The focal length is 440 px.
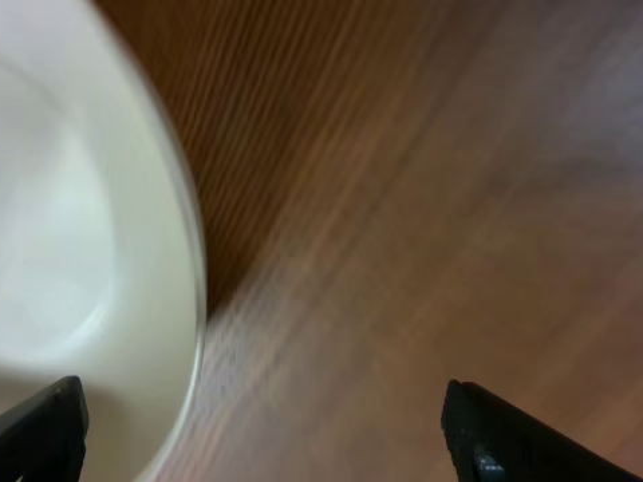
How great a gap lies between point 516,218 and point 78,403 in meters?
0.128

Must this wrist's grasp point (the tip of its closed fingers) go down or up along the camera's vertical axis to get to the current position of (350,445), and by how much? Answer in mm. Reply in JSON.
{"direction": "down", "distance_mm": 44}

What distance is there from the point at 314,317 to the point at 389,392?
0.040m

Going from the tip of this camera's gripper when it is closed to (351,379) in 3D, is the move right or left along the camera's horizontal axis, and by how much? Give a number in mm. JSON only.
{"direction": "right", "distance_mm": 21}

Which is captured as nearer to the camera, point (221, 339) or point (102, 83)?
point (102, 83)

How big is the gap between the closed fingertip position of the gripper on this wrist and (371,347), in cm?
6.6

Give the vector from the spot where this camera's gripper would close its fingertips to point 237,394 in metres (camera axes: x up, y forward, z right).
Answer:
(-0.024, 0.069, -0.022)

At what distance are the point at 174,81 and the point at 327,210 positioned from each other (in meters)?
0.061

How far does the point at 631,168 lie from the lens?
134 millimetres

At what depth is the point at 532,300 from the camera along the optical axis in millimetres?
147

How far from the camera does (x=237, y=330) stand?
154mm

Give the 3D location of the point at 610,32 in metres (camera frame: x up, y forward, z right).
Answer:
(0.055, 0.122, 0.076)

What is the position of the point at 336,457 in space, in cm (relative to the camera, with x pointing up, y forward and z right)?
(-8.5, 17.1, 0.6)

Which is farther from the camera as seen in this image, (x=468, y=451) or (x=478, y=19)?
(x=478, y=19)

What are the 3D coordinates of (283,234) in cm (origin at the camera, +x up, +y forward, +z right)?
(0.2, 14.2, -1.3)

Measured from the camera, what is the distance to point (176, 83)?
4.96 inches

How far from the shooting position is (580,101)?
12.8cm

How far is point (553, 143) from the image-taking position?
0.131 metres

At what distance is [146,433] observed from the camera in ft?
0.543

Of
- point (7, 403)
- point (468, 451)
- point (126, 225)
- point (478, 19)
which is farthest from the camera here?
point (7, 403)

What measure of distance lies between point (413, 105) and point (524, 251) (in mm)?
58

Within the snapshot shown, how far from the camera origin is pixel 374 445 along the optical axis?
6.63 inches

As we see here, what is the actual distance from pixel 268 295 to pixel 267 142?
2.04 inches

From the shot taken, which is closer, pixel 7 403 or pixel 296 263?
pixel 296 263

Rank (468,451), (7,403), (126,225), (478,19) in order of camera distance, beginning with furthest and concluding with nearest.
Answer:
(7,403)
(126,225)
(478,19)
(468,451)

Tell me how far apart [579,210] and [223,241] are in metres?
0.110

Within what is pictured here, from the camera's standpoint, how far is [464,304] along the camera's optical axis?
0.148 metres
